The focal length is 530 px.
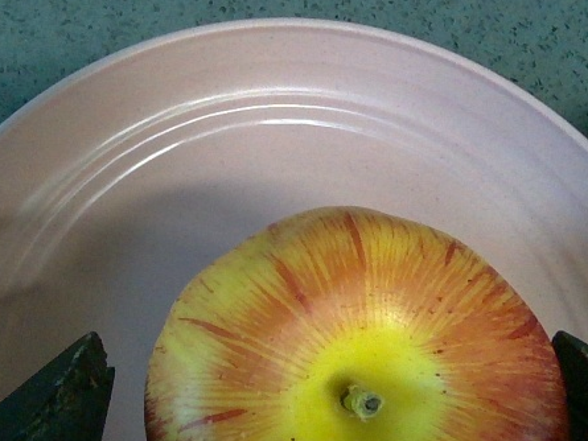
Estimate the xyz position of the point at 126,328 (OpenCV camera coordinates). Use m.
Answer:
(-0.043, 0.028, 0.134)

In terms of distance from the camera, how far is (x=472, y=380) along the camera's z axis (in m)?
0.079

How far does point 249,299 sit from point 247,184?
0.076 m

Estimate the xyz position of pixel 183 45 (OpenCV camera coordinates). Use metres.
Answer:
(-0.030, -0.048, 0.143)

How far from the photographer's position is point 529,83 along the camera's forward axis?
19.4 centimetres

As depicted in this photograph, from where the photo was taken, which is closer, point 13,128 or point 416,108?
point 13,128

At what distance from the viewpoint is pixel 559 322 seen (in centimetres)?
14.9

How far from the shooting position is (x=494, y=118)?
152 millimetres

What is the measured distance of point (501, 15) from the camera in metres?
0.206

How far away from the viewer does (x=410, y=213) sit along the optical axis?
15.8 centimetres

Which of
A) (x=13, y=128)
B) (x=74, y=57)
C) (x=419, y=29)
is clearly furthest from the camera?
(x=419, y=29)

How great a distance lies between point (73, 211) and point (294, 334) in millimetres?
85

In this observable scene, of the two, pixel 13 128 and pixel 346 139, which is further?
pixel 346 139

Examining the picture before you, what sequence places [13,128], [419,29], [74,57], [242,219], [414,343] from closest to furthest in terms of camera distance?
1. [414,343]
2. [13,128]
3. [242,219]
4. [74,57]
5. [419,29]

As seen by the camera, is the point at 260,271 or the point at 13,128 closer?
the point at 260,271

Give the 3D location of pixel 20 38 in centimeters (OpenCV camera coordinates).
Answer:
(-9.1, -6.0, 17.1)

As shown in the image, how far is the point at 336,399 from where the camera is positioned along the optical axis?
0.077 metres

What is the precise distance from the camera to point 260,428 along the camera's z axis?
0.074 metres

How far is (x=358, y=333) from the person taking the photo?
0.079 m

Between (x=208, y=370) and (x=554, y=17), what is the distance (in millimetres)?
201

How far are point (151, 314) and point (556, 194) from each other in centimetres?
11.6

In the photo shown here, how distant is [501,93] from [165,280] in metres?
0.108

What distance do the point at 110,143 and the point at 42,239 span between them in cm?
3.1
